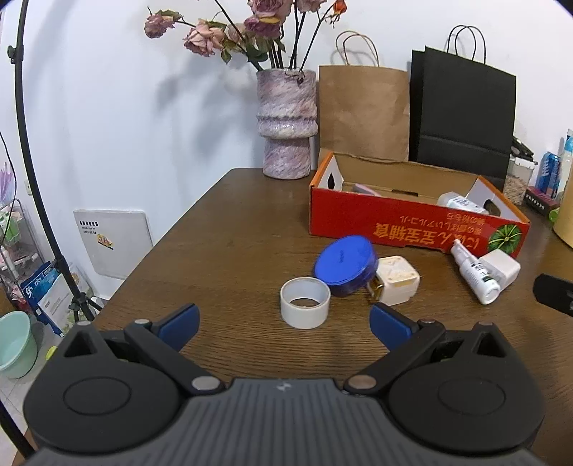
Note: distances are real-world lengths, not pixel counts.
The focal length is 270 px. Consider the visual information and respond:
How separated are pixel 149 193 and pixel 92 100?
0.393 metres

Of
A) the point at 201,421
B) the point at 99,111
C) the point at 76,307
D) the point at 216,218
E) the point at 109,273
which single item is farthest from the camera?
the point at 109,273

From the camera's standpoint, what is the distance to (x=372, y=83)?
0.473m

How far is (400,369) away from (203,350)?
0.180 meters

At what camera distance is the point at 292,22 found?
46.8 centimetres

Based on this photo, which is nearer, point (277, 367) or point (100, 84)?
point (277, 367)

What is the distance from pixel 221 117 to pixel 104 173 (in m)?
0.484

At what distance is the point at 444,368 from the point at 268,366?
15.8 cm

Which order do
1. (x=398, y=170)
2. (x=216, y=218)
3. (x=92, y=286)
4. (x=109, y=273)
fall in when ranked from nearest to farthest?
(x=216, y=218) < (x=398, y=170) < (x=109, y=273) < (x=92, y=286)

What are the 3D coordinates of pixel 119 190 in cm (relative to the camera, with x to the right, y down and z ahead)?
(-56.1, -16.4, 77.1)

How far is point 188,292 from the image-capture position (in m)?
0.264

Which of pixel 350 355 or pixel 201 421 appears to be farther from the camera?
pixel 350 355

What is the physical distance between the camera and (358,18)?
439mm

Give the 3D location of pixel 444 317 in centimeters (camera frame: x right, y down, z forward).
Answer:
(15.8, 7.8, 22.3)

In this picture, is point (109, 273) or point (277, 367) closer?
point (277, 367)

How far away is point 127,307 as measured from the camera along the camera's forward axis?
239 millimetres

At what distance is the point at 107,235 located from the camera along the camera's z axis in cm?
86.9

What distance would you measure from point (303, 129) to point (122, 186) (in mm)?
639

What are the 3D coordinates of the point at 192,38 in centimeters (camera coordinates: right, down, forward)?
(-15.3, -33.4, 33.3)

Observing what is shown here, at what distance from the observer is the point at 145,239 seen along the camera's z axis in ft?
2.774

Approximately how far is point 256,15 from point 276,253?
1.243ft

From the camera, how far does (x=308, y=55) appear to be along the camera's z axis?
509mm

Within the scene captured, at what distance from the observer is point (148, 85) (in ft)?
1.914
